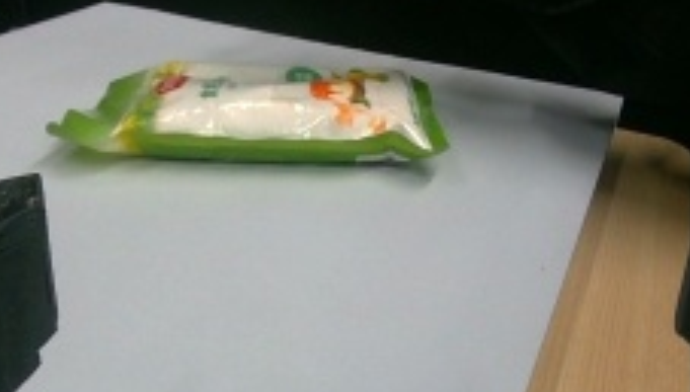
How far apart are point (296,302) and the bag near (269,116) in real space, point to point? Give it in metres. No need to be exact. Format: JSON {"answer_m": 0.13}
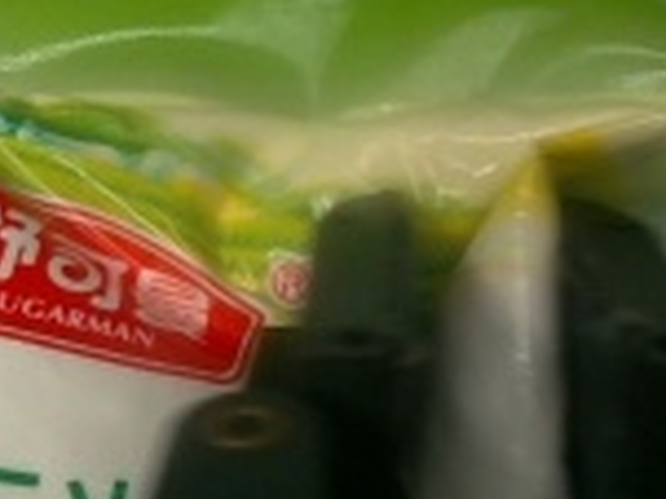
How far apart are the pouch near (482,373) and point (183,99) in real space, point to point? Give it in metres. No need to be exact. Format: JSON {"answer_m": 0.04}
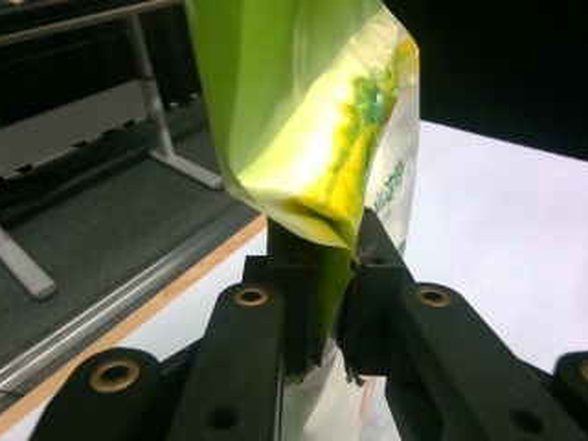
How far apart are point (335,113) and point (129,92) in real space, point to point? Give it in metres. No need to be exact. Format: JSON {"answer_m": 1.71}
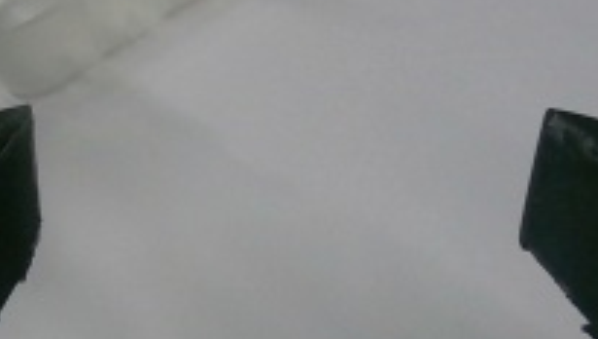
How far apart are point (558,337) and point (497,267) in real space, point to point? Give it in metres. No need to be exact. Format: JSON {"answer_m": 0.03}
